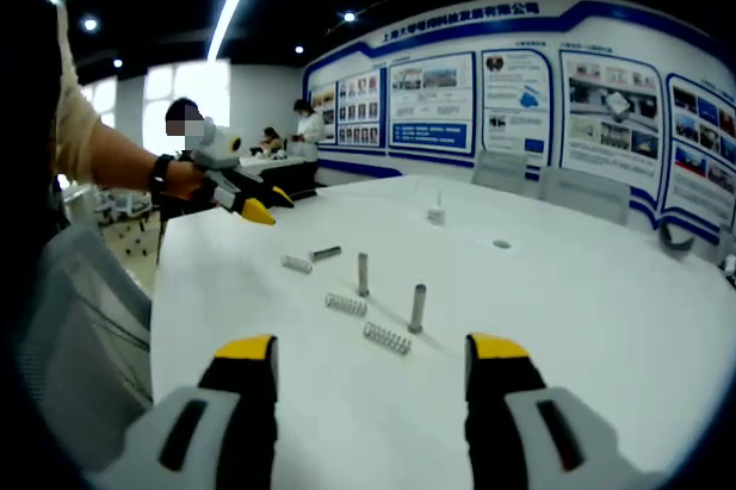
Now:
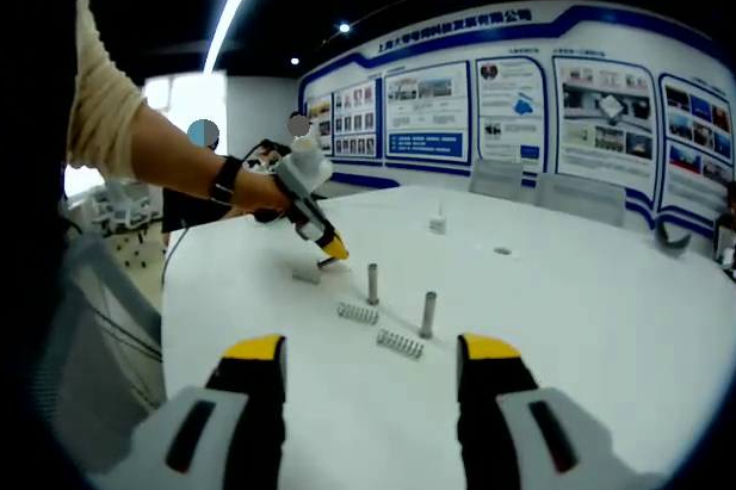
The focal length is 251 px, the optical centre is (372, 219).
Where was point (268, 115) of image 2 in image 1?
[273, 103]
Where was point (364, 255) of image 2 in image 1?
[356, 245]
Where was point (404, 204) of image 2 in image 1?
[402, 194]
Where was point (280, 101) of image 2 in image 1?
[285, 89]
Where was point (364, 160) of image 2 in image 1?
[367, 149]
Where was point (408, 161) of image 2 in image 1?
[411, 151]
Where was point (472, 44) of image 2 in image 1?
[479, 36]
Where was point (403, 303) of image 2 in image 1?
[393, 295]
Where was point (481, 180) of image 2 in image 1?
[484, 172]
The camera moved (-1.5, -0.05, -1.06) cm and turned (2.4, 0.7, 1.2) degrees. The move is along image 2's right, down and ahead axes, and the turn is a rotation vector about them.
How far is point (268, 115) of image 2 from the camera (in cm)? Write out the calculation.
Same point in image 1: (273, 103)
Lens distortion: too large to triangulate
Depth ≈ 433.3 cm
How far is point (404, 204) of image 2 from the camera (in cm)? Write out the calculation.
Same point in image 1: (402, 194)
Lens distortion: small
Corrected for the turn = (402, 194) rotated by (-2.4, -0.7, -1.2) degrees = (398, 204)
Disparity in x = 398 − 404 = -6 px, too small to triangulate
Depth ≈ 88.4 cm
